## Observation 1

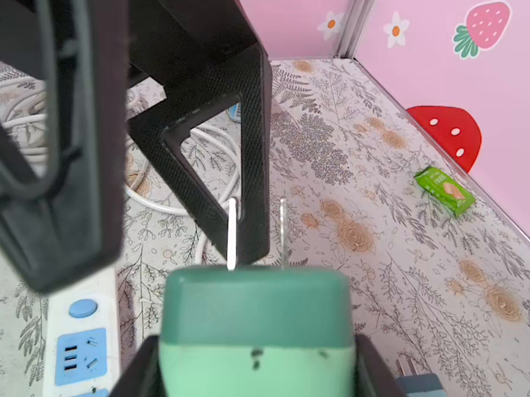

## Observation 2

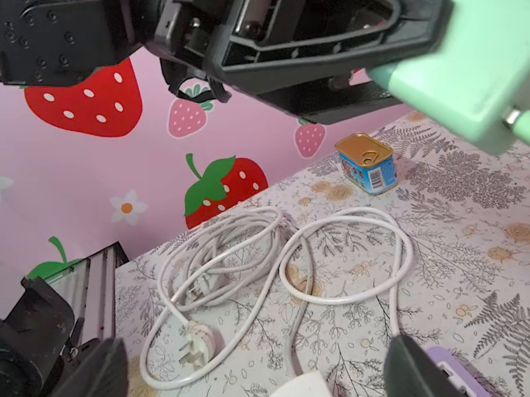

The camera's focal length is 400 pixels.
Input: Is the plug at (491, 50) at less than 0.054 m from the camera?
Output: no
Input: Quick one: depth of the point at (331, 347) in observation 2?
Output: around 0.422 m
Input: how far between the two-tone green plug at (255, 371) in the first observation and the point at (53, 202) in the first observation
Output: around 0.049 m
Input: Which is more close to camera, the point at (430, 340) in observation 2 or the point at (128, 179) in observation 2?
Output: the point at (430, 340) in observation 2
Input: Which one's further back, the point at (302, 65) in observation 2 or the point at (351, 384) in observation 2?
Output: the point at (351, 384) in observation 2
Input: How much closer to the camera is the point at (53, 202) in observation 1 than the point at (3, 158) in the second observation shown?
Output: 0.546 m
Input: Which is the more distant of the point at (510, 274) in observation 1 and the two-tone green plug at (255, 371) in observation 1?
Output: the point at (510, 274) in observation 1
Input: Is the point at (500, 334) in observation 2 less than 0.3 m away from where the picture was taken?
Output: no
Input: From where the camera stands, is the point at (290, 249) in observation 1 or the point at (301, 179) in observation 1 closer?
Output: the point at (290, 249) in observation 1
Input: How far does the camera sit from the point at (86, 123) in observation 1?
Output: around 0.062 m
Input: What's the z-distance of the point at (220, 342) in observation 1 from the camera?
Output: around 0.086 m
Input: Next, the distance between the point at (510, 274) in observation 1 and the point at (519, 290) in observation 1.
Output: around 0.018 m
